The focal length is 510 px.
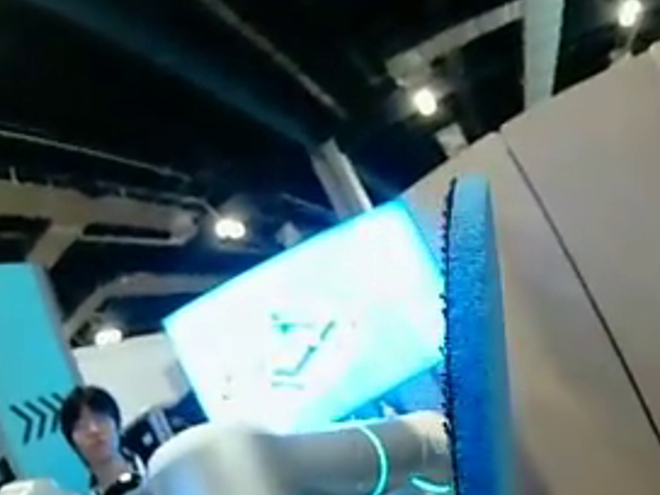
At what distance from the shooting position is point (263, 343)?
72.86 inches

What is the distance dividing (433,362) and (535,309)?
0.453m

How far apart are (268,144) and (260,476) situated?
5719 millimetres

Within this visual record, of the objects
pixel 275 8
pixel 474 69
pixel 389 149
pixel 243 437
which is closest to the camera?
pixel 243 437

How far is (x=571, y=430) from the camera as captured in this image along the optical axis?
1.772m

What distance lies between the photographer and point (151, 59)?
4.201 meters

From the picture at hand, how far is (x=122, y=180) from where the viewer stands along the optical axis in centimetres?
522.8

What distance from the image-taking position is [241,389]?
180.1cm

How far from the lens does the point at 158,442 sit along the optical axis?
8.647ft

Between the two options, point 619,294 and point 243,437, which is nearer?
point 243,437

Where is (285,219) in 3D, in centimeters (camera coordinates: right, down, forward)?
(-55.5, -34.8, 624.5)

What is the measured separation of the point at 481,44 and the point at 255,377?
16.441 ft

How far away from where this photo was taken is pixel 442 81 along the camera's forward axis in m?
5.846

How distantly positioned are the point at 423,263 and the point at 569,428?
0.891m

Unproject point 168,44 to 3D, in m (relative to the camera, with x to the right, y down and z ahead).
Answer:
(-1.528, -1.810, 4.149)

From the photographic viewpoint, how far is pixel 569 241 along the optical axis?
1.768m

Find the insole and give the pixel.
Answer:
(479,454)

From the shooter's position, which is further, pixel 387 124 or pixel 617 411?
pixel 387 124
